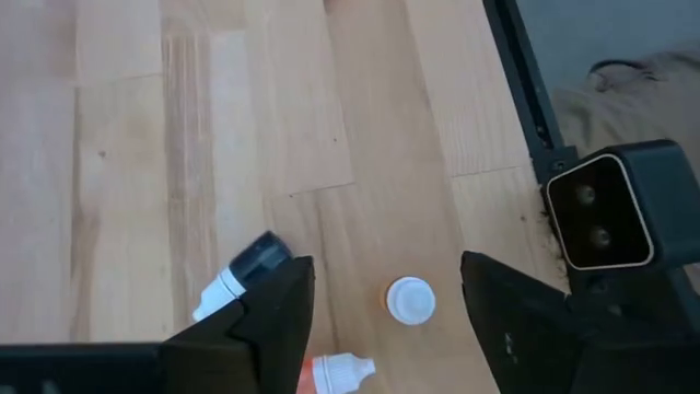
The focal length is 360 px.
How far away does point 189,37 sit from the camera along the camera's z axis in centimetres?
20.0

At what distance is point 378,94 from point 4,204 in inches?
7.76

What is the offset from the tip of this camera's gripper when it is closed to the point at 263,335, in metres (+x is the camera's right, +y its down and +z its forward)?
(-0.026, 0.005, -0.046)

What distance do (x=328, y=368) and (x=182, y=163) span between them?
12.2cm

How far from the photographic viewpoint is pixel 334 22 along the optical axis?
202 millimetres

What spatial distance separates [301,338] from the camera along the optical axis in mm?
89

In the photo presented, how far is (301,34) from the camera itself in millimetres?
200

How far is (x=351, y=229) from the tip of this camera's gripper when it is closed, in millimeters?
64

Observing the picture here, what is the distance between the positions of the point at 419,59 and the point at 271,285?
16.1 centimetres

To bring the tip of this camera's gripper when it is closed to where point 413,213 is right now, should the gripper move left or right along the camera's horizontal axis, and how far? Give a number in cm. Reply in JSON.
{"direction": "right", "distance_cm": 2.0}

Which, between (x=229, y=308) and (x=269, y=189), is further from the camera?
(x=269, y=189)

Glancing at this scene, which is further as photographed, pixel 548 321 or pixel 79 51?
pixel 79 51

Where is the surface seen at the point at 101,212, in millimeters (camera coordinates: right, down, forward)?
(-125, 6, 174)

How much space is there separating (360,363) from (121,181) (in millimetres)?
146

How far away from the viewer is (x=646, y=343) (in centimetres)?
4.9

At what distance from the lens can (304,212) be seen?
0.571ft

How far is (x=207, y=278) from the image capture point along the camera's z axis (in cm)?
16.6

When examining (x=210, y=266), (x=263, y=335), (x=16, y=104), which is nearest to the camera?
(x=263, y=335)

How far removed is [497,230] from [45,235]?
0.723 ft

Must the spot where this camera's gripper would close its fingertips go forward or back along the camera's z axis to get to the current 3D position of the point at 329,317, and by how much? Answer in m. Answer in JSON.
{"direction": "forward", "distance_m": 0.052}

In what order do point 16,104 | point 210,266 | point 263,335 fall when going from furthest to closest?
point 16,104, point 210,266, point 263,335

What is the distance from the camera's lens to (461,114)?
18.8 cm

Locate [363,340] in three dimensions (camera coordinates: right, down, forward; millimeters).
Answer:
(5, 63, 159)

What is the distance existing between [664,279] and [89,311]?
0.787 ft

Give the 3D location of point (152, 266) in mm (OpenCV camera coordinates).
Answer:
(-95, 31, 167)

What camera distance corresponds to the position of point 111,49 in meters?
0.198
